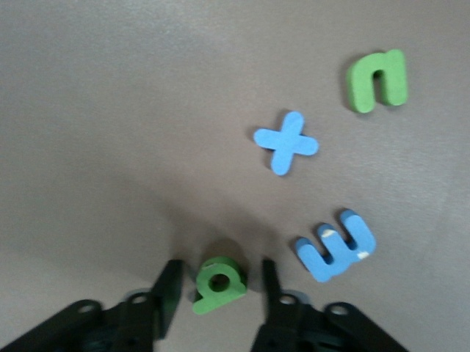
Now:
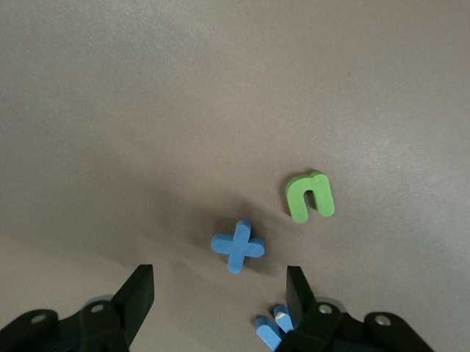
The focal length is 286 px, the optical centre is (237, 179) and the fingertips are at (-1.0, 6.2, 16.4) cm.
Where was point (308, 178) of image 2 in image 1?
[380, 54]
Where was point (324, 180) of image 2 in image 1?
[399, 58]
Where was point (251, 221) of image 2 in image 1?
[303, 113]
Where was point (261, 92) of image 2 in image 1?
out of view
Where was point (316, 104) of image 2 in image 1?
out of view
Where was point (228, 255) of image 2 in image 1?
[274, 151]
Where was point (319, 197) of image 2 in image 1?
[391, 79]
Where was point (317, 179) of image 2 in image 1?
[391, 55]
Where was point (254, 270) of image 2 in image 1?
[304, 173]
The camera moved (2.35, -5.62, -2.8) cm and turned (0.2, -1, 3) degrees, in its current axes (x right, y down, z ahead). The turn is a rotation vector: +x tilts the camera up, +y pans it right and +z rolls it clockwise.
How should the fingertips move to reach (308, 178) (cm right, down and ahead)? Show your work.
Same point in image 1: (380, 54)
Lens distortion: small
Corrected for the turn = (380, 54) rotated by (-0.2, 1, -3) degrees = (379, 47)
Disparity in y = 47 - 178 = -131 px
Pixels from centre = 47 - 179 = -132 px
Depth = (focal length * move down - pixels from centre * move ahead) / disparity = (286 * (-5.62) - (-132) * (-2.8)) / (-131) = (-1607.32 - 369.6) / (-131) = -1976.92 / (-131) = 15.1 cm
Right of the camera = (x - centre x) * depth / focal length = (308 - 237) * 15.1 / 286 = 3.7 cm
Down from the camera = (y - centre y) * depth / focal length = (178 - 179) * 15.1 / 286 = -0.1 cm
From the fingertips = (right, down, depth) - fingertips = (3.7, -0.1, 15.1) - (-1.0, 6.2, 16.4) = (4.7, -6.3, -1.3) cm
Would closing now pinch that exact spot? no
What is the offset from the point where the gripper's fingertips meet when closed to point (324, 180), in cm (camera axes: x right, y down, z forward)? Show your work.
Same point in image 1: (399, 58)
Lens distortion: small
Corrected for the turn = (399, 58) rotated by (-0.2, 1, -3) degrees = (399, 49)
Disparity in y = 49 - 180 = -131 px
Pixels from centre = 49 - 179 = -130 px
Depth = (focal length * move down - pixels from centre * move ahead) / disparity = (286 * (-5.62) - (-130) * (-2.8)) / (-131) = (-1607.32 - 364) / (-131) = -1971.32 / (-131) = 15.0 cm
Right of the camera = (x - centre x) * depth / focal length = (324 - 237) * 15.0 / 286 = 4.6 cm
Down from the camera = (y - centre y) * depth / focal length = (180 - 179) * 15.0 / 286 = 0.1 cm
From the fingertips = (right, down, depth) - fingertips = (4.6, 0.1, 15.0) - (-1.0, 6.2, 16.4) = (5.6, -6.1, -1.4) cm
Would closing now pinch that exact spot? no
